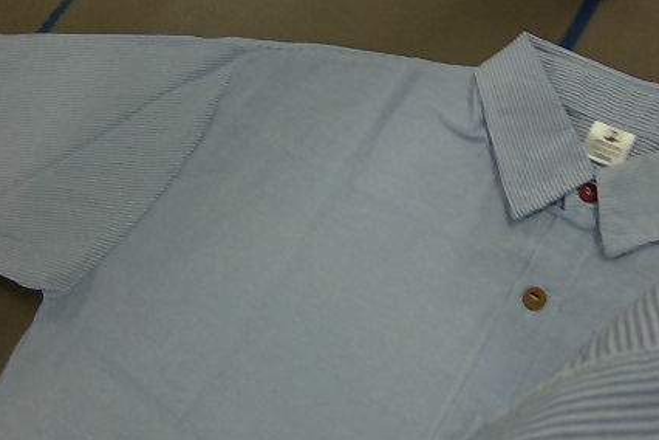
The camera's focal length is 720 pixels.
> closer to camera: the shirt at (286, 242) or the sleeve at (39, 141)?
The shirt.
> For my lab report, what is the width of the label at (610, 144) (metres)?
0.026 m.
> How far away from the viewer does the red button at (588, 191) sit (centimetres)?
42.3 cm.
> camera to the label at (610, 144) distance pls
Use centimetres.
43.3 cm.
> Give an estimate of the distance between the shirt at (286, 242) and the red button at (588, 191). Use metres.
0.189 m.
